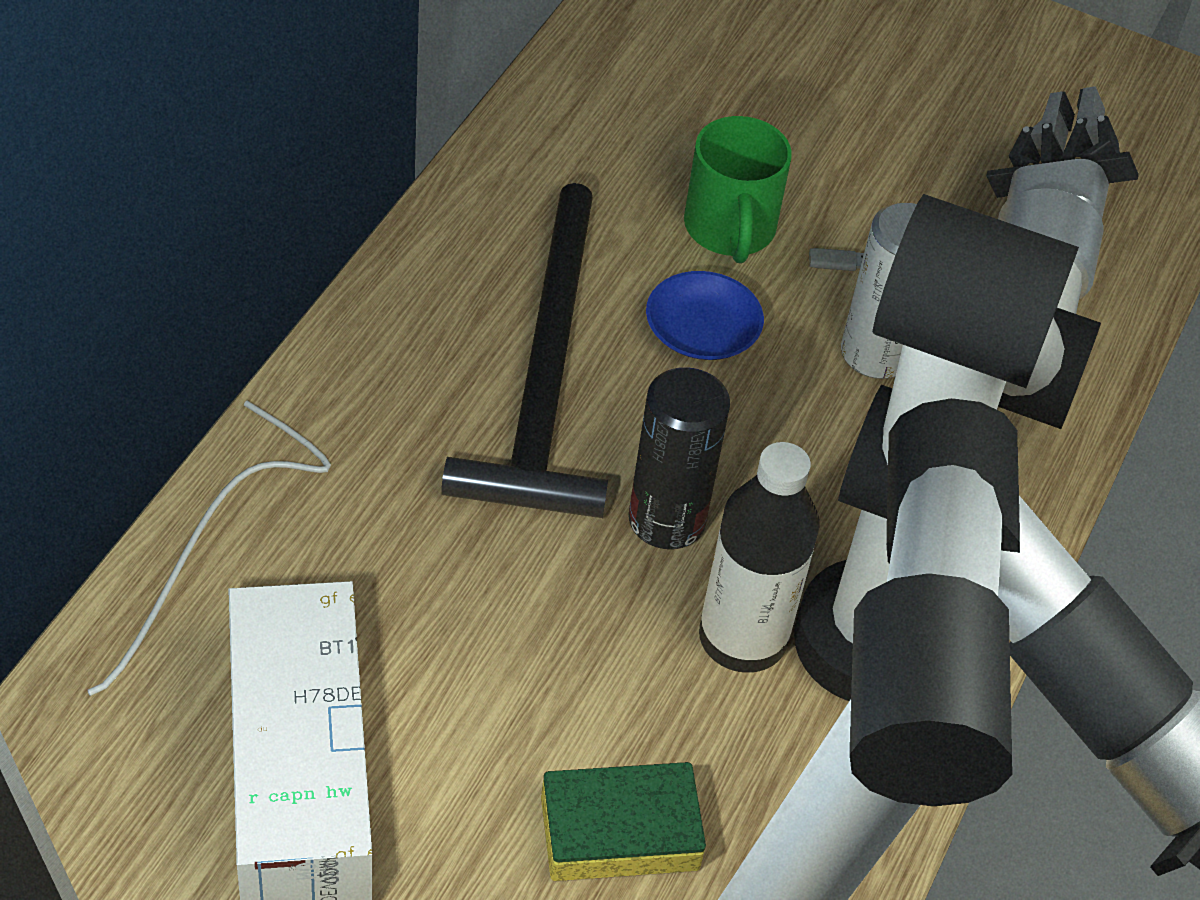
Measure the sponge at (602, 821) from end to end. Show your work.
Physical size ≈ 9.5 cm
Endpoints: (544, 826), (700, 815)
Size in the image = √((700 - 544)² + (826 - 815)²) = 156 px
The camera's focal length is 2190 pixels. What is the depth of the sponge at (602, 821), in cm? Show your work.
Distance from the camera = focal length · physical size / size in the image = 2190 · 9.5 / 156 = 133.4 cm
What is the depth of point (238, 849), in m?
1.223
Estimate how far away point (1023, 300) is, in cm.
105.3
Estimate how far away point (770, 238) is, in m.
1.656
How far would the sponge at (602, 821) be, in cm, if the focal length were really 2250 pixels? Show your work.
Distance from the camera = focal length · physical size / size in the image = 2250 · 9.5 / 156 = 137.0 cm
